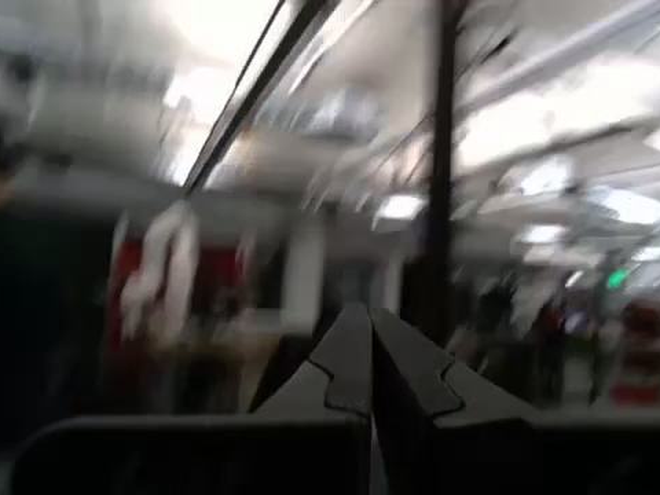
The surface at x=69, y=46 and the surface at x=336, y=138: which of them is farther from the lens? The surface at x=336, y=138 is more distant.
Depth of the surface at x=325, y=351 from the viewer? The camera is 0.08 m from the surface at x=325, y=351.
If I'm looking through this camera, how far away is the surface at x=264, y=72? The camera is 2.40 m from the surface at x=264, y=72.
